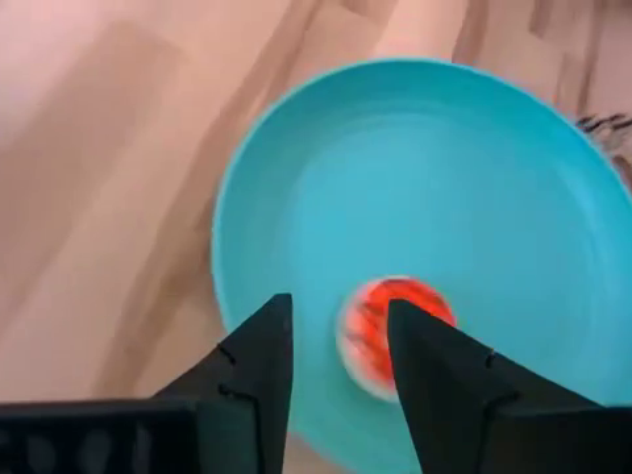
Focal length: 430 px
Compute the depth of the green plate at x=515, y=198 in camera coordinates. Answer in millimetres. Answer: approximately 217 millimetres
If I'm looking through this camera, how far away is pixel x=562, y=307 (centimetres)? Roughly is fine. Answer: approximately 20 centimetres
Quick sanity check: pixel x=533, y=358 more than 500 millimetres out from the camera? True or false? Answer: false
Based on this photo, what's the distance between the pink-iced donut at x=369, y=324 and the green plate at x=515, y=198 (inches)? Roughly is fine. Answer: approximately 4 inches
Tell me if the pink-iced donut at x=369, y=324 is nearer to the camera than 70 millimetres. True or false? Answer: false
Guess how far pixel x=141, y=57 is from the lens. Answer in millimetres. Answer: approximately 213 millimetres
